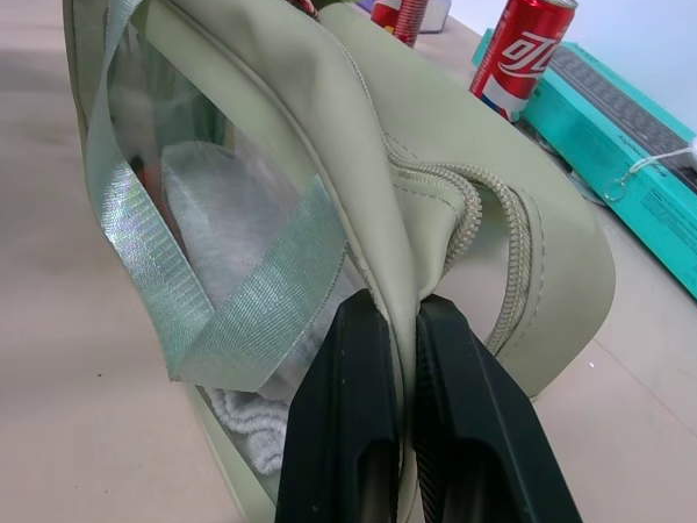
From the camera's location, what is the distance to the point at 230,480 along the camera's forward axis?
7.37 inches

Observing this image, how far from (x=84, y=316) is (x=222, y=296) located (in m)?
0.10

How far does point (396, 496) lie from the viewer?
0.07 meters

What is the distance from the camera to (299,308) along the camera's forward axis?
4.46 inches

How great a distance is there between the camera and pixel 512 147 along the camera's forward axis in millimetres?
119

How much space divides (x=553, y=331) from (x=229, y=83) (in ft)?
0.35

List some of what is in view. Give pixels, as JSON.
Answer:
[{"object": "clear panel", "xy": [213, 245]}]

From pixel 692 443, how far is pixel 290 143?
29.9 centimetres

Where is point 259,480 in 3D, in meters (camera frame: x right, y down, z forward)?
(-0.034, 0.085, 0.177)

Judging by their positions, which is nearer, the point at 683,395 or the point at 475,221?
the point at 475,221

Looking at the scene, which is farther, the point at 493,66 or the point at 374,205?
the point at 493,66

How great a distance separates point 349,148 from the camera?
0.09 meters

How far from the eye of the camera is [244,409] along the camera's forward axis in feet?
0.58

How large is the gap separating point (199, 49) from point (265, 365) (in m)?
0.10

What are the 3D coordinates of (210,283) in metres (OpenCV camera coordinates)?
(-0.053, 0.008, 0.176)

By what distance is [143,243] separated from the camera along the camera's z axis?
18.3 centimetres

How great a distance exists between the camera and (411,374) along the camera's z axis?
0.255 ft

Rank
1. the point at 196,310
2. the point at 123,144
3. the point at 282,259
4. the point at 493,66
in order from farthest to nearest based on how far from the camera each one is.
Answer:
the point at 493,66
the point at 123,144
the point at 196,310
the point at 282,259
